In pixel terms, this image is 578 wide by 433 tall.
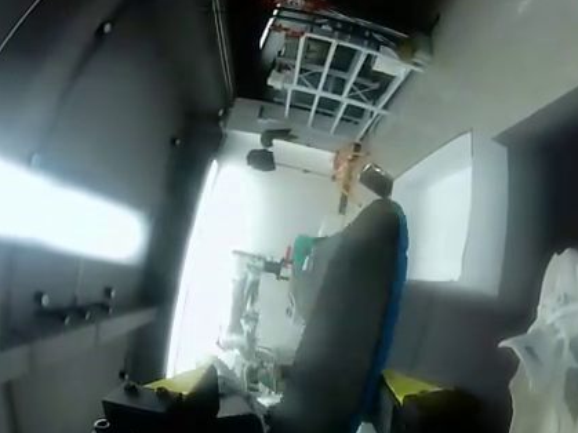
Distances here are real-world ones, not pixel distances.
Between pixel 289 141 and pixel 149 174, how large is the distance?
2.417 metres

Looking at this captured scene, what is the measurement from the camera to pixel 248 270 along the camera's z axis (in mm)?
1759

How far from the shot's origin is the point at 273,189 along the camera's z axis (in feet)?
16.093

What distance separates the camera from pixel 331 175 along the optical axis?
5.009m

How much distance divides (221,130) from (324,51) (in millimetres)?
2311

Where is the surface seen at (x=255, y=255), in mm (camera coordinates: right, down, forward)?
(-207, 242, 1796)

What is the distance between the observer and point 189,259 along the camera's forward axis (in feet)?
14.860

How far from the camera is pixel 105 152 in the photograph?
2.803 m

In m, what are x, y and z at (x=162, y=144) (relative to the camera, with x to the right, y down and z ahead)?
(-1.854, -1.121, 3.943)

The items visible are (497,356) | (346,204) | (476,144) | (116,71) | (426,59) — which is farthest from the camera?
(346,204)

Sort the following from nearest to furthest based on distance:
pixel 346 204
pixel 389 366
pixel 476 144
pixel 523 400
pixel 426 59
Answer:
pixel 523 400, pixel 476 144, pixel 389 366, pixel 426 59, pixel 346 204

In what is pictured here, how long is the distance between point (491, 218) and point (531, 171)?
0.119 metres

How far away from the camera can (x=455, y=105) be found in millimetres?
2112

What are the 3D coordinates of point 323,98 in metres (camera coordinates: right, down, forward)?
(0.559, -2.009, 4.627)

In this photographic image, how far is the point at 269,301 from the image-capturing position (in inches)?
174.05

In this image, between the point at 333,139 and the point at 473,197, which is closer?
the point at 473,197

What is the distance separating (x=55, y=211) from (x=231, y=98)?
3.896 metres

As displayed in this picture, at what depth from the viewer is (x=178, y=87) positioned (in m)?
3.721

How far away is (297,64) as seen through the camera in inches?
134.89

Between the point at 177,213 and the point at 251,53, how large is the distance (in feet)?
10.146

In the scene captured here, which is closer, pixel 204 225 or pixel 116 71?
pixel 116 71

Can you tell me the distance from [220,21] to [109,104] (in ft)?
6.377

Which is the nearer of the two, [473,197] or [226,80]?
[473,197]
